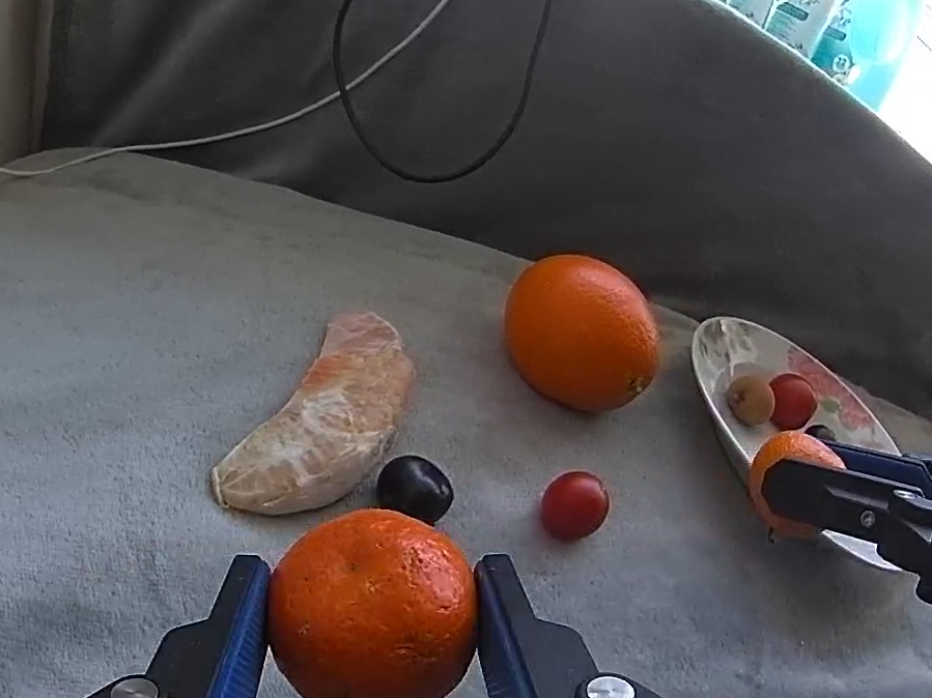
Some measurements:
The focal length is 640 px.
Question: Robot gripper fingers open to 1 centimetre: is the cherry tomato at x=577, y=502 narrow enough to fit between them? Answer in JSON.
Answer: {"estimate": false}

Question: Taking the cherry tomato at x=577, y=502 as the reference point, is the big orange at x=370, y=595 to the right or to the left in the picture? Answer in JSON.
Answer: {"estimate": "left"}

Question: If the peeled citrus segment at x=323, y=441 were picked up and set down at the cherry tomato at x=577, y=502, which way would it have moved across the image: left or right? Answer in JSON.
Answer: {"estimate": "right"}

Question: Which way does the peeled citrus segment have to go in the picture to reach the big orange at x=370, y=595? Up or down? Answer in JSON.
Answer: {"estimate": "down"}

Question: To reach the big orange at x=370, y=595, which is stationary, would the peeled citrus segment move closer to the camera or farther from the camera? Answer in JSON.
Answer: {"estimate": "closer"}

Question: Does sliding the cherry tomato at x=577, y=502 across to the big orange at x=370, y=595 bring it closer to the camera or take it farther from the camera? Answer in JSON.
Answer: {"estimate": "closer"}

